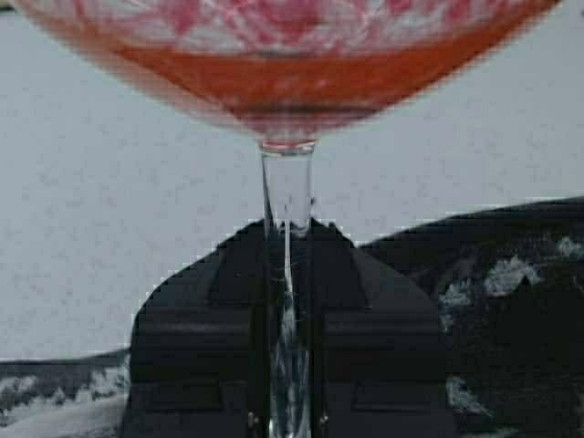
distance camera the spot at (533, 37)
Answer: About 0.459 metres.
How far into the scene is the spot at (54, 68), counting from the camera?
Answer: About 0.388 metres.
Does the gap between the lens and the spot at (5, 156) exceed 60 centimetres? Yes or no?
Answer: No.
